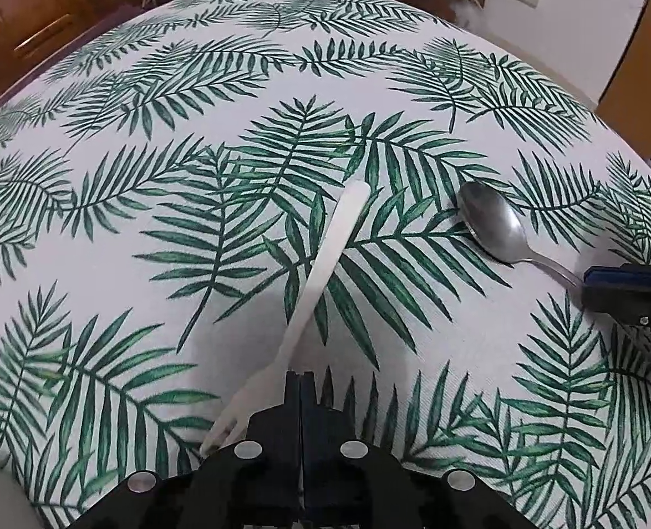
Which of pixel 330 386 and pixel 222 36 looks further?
pixel 222 36

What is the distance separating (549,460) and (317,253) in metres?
0.15

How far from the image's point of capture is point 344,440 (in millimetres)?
80

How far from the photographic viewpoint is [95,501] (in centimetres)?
10.1

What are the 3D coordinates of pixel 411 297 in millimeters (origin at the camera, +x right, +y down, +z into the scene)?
(40, 15, 153)

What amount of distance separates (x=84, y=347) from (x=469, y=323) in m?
0.19

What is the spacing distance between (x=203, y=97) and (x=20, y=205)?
170 millimetres

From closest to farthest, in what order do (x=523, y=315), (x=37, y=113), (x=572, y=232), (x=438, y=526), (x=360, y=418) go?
(x=438, y=526), (x=360, y=418), (x=523, y=315), (x=572, y=232), (x=37, y=113)

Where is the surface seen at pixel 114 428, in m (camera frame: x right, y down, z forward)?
(-0.095, 0.073, 0.120)

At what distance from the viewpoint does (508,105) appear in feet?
0.78

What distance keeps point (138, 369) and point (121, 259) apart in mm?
63

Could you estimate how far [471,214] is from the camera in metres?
0.17

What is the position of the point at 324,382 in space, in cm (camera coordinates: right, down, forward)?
(0.0, 4.9, 13.5)

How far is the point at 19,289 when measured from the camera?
0.15 meters

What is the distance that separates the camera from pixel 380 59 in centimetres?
25.6

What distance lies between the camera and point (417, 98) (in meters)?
0.23

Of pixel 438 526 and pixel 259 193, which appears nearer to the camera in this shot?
pixel 438 526

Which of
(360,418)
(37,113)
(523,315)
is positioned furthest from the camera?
(37,113)

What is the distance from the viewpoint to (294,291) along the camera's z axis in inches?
6.04

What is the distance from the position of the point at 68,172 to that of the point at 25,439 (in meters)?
0.19

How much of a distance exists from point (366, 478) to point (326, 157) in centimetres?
17.0

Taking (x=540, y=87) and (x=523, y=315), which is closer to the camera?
(x=523, y=315)

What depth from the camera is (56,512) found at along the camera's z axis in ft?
0.31
